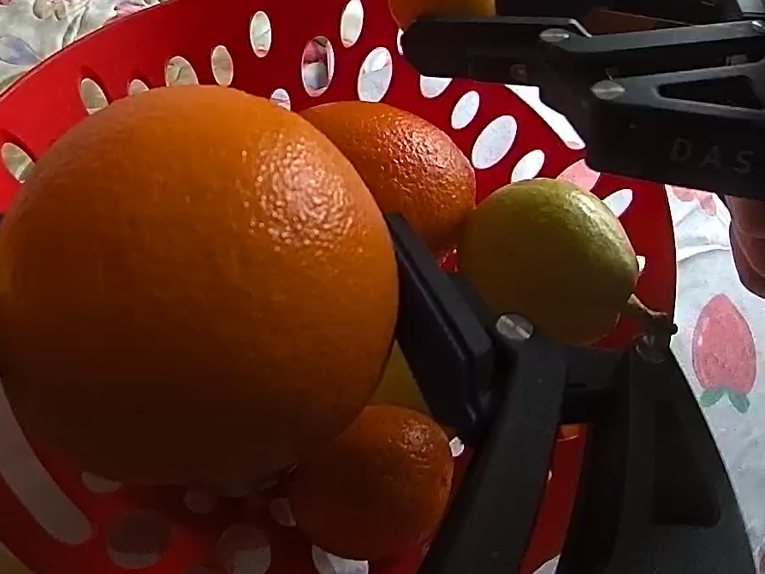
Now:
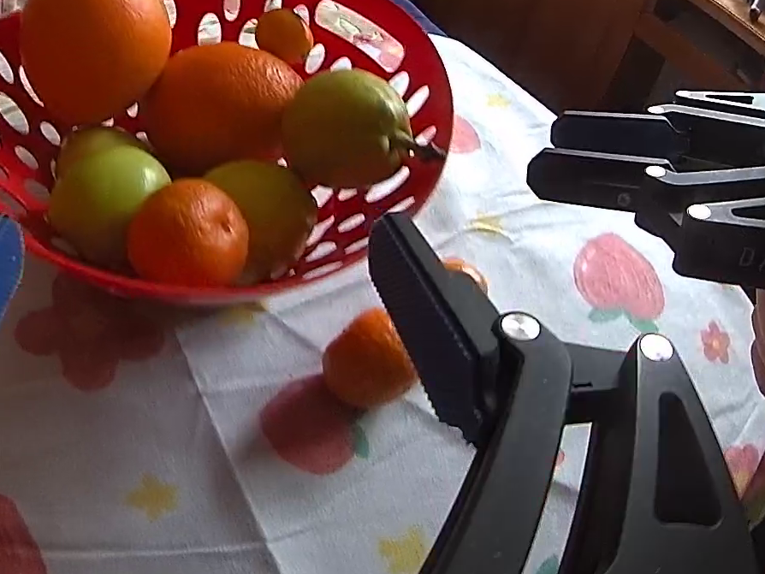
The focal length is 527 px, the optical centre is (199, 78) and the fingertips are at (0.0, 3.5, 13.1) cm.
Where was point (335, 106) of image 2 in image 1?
[561, 259]
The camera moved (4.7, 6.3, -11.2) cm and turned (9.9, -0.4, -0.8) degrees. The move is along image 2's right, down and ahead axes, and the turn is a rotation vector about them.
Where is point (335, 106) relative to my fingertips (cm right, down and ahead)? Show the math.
Match in image 1: (561, 259)
Lens distortion: too large to triangulate
Depth by eye ≈ 21.9 cm
Right of the camera ≈ 5.8 cm
Down from the camera ≈ 1.2 cm
From the fingertips = (right, down, depth) - fingertips = (5.8, 1.2, 21.9) - (0.0, 3.5, 13.1) = (5.8, -2.3, 8.8) cm
Between the fingers? no
